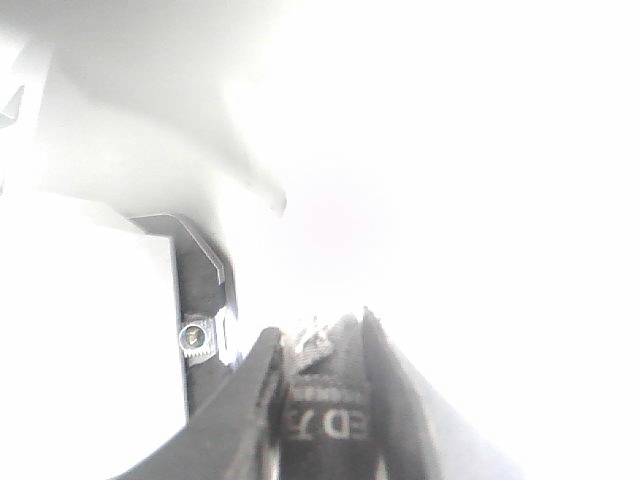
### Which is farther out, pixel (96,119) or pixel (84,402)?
pixel (96,119)

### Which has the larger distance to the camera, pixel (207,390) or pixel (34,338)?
pixel (207,390)

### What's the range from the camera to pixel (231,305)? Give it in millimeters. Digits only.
1044

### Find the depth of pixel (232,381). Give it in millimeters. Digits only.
88

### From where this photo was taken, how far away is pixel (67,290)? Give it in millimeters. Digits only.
609

